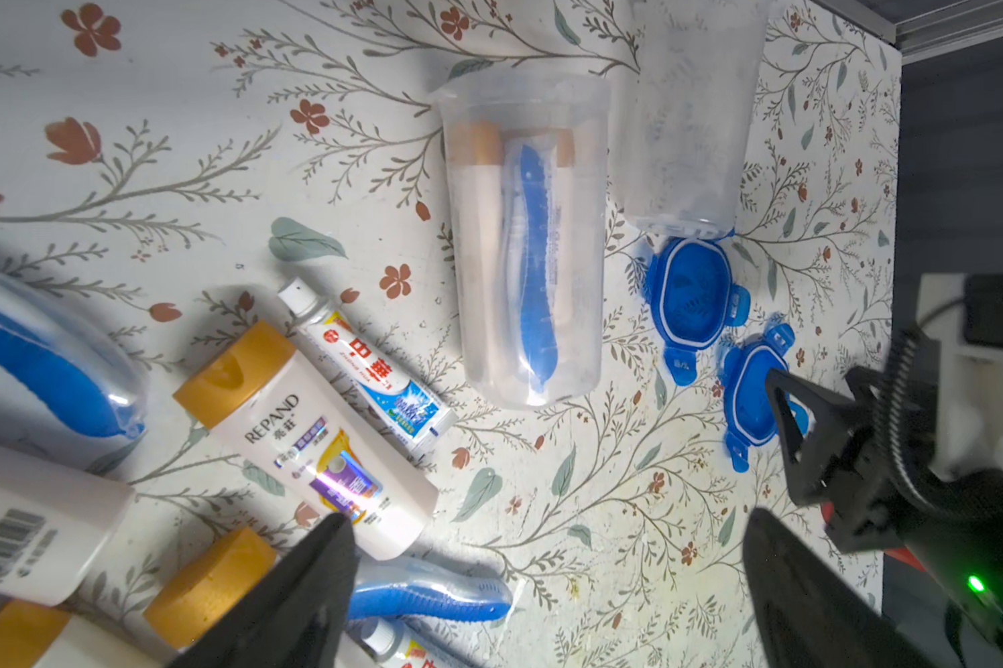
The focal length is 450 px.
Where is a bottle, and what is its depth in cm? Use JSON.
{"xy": [260, 396], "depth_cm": 18.0}
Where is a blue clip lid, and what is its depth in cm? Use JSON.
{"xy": [747, 362], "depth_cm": 38.7}
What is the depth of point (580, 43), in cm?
28.6
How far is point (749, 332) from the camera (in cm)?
39.8
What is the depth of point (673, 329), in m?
0.336
